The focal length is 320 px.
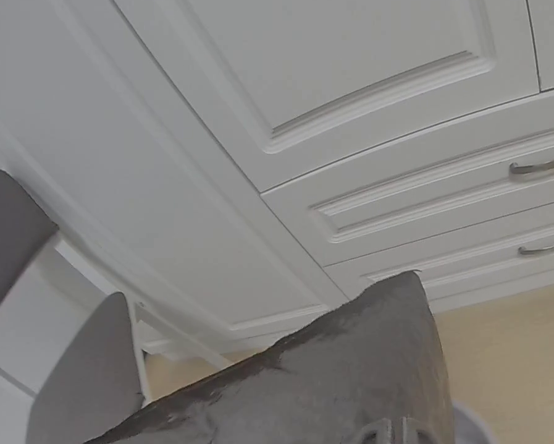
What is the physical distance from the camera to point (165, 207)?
1.805 feet

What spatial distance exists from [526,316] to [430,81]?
50.9cm

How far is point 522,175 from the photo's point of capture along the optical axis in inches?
13.67

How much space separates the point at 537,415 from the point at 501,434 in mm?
74

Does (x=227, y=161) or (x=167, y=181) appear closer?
(x=227, y=161)

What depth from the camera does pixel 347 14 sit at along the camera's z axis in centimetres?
29.7

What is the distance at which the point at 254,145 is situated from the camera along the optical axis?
17.00 inches

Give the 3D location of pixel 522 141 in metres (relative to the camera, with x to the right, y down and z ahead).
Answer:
(0.298, -0.113, 0.318)

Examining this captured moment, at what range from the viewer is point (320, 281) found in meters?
0.606

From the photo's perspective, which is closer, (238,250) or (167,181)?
(167,181)

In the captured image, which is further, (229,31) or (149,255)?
(149,255)

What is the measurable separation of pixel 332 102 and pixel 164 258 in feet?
1.492

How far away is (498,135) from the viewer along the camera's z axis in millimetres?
322

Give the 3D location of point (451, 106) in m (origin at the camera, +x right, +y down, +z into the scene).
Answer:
(0.192, -0.141, 0.325)

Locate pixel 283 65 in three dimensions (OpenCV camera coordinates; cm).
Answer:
(0.0, -17.3, 35.1)

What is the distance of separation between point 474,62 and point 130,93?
418 mm

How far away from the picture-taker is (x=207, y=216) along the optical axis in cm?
54.3

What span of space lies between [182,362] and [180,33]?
40.46 inches

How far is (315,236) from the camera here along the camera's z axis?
0.523m

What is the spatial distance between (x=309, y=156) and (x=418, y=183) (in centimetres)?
15.3

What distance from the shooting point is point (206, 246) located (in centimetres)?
59.8

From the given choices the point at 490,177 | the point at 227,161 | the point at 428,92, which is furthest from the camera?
the point at 227,161

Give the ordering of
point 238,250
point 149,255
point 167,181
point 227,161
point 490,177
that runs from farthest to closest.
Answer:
point 149,255 → point 238,250 → point 167,181 → point 227,161 → point 490,177
